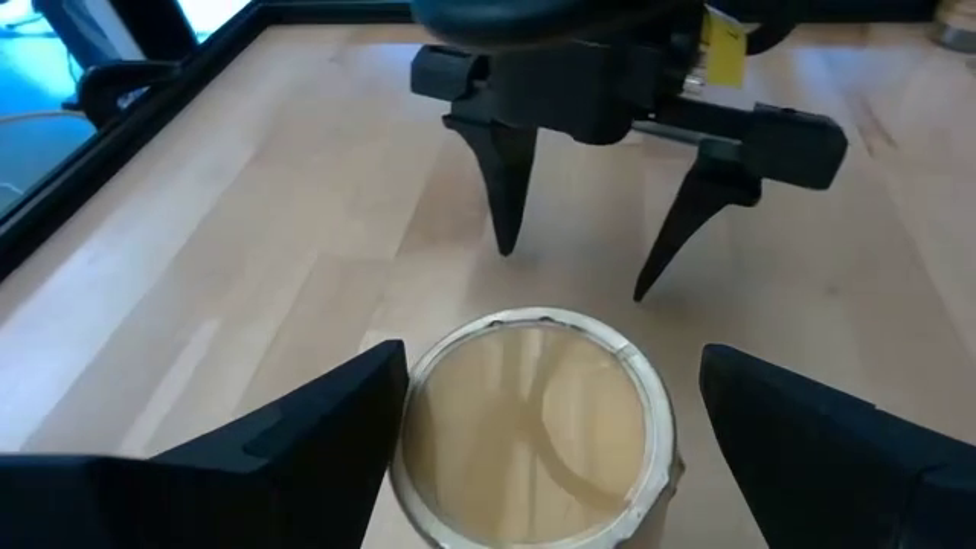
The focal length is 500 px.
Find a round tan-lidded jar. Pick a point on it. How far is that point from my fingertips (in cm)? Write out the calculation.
Where the fingertips would meet: pixel (538, 366), depth ≈ 11.0 cm
Round tan-lidded jar: pixel (537, 462), depth ≈ 9.6 cm
Forward = object depth - fingertip depth = 9.6 - 11.0 = -1.4 cm
Right of the fingertips ≈ -0.1 cm
Down from the fingertips ≈ 1.7 cm
Straight-line distance = sqrt(forward^2 + right^2 + down^2) = sqrt((-1.4)^2 + (-0.1)^2 + 1.7^2) = 2.2 cm
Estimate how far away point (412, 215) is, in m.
0.311
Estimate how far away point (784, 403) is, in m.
0.077
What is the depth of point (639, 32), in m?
0.140
